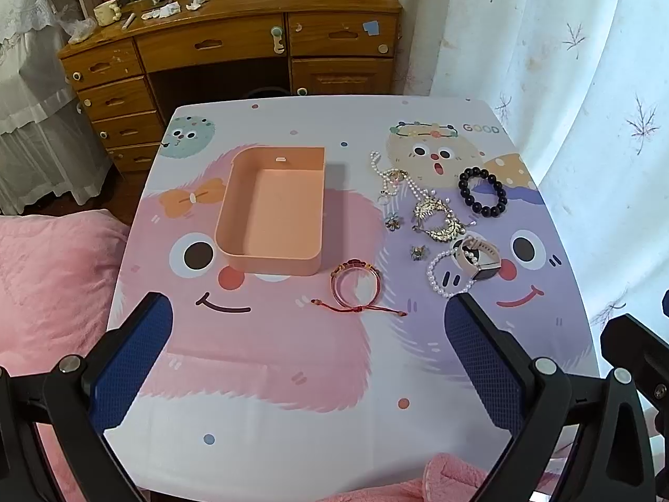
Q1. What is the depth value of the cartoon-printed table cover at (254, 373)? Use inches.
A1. 12.5 inches

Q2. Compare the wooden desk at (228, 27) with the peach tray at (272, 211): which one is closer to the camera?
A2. The peach tray

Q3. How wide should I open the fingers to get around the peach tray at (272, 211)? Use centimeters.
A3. 13.8 centimeters

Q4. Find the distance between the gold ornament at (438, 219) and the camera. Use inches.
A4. 16.9 inches

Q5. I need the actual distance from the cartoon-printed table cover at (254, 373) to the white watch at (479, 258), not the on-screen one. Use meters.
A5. 0.320 meters

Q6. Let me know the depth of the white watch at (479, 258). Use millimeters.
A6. 387 millimeters

